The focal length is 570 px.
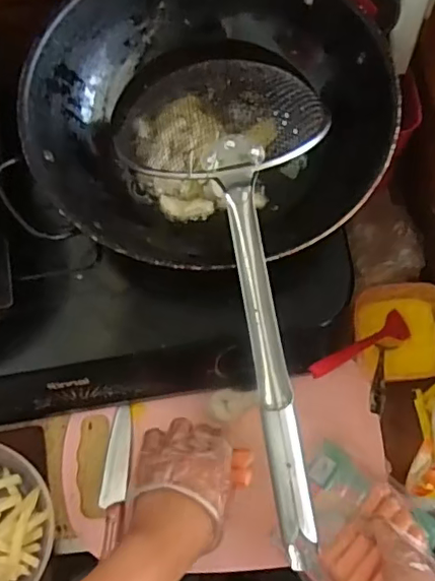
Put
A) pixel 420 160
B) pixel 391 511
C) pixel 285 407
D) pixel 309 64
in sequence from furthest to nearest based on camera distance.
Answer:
pixel 420 160 → pixel 391 511 → pixel 309 64 → pixel 285 407

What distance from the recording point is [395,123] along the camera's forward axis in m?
0.460

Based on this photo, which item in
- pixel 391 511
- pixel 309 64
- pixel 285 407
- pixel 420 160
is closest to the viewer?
pixel 285 407

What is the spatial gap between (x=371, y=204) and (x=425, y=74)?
144mm

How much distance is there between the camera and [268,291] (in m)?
0.417

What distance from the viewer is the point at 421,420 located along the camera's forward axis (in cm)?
60.9

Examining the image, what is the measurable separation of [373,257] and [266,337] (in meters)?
0.248

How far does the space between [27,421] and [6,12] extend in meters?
0.419

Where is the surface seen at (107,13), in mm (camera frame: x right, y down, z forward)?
(-100, -255, 530)

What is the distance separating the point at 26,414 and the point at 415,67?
546 millimetres

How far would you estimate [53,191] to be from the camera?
1.476 ft

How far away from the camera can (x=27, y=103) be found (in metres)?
0.480

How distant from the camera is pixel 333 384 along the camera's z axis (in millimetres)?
632

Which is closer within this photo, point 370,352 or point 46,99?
point 46,99

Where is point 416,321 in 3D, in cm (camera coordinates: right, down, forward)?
(22.2, 3.5, 62.5)

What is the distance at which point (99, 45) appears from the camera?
53.6 cm

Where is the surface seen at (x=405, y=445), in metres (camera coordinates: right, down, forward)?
(0.203, 0.167, 0.606)

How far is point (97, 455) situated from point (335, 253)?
333 millimetres

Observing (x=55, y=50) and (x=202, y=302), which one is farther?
(x=202, y=302)

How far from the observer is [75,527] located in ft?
1.962

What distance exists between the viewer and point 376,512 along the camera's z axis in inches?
21.29

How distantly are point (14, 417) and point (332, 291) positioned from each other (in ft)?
1.148

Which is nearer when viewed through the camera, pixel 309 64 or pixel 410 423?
pixel 309 64
